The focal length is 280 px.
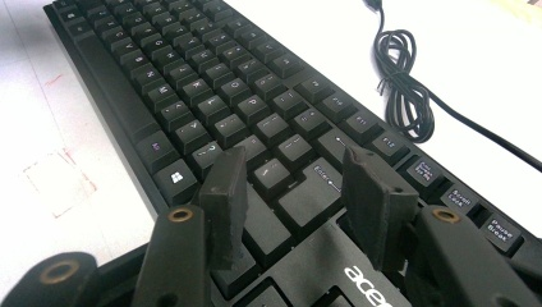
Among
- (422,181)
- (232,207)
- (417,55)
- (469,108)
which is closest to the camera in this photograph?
(232,207)

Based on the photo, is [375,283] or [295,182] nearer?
[375,283]

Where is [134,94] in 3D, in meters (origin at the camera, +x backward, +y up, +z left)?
(-0.171, 0.036, 0.084)

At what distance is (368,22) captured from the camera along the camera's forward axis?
0.259 metres

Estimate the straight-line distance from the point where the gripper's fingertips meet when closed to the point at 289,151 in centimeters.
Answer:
3.2

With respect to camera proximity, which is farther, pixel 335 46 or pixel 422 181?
pixel 335 46

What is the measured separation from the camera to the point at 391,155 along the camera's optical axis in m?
0.142

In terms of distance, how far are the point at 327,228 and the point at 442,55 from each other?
198mm

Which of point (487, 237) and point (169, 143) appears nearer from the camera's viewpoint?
point (487, 237)

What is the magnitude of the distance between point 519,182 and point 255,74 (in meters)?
0.170

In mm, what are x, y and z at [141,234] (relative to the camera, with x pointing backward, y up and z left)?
(-139, -41, 65)

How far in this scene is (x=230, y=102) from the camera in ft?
0.545

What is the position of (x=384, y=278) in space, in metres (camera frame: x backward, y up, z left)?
(-0.113, -0.051, -0.047)

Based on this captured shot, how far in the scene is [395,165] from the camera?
5.61 inches

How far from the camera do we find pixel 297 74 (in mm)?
183

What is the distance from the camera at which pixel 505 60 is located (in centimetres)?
23.1

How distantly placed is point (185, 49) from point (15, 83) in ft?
0.423

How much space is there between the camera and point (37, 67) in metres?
0.212

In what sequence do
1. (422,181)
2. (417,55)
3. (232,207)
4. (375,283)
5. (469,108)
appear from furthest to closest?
(417,55), (469,108), (422,181), (375,283), (232,207)

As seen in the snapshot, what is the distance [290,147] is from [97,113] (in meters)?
0.136

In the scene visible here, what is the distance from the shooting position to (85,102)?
191 mm

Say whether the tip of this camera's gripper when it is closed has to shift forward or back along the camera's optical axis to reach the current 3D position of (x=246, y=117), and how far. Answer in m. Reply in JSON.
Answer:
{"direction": "forward", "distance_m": 0.046}

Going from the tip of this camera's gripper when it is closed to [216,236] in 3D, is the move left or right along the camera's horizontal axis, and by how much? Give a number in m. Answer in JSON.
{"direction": "left", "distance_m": 0.023}

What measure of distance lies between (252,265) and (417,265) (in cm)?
6.6

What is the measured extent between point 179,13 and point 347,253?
214 mm

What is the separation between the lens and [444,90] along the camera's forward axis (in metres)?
0.207

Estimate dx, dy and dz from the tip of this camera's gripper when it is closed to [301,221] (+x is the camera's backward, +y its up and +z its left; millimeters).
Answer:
(-11, -24, -5)
